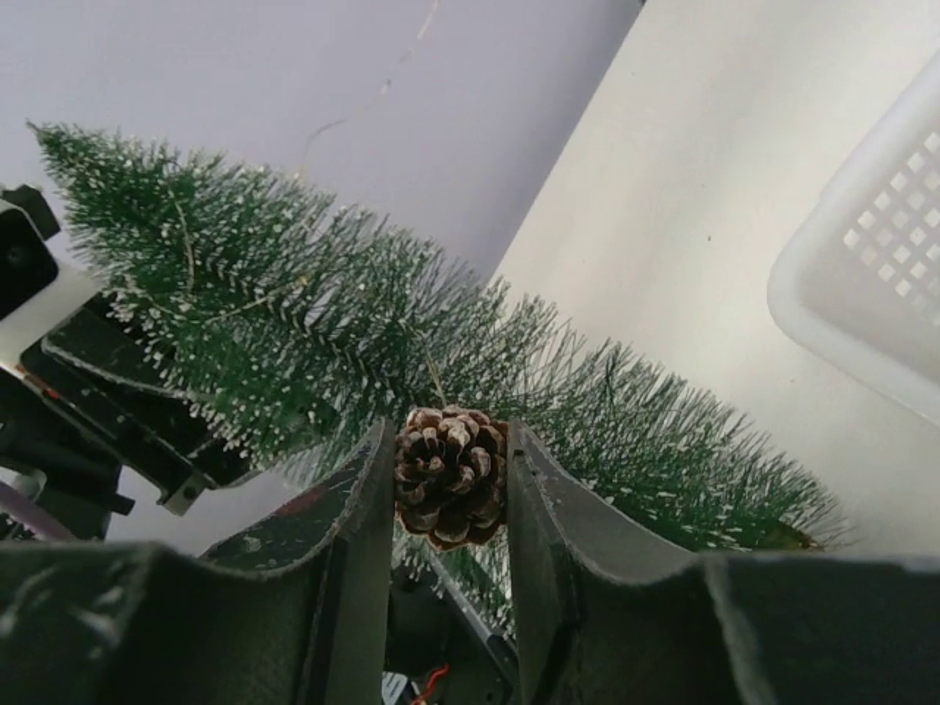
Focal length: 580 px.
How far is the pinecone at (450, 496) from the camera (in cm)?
14.5
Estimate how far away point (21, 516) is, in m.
0.29
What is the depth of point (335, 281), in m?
0.18
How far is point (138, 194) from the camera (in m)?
0.19
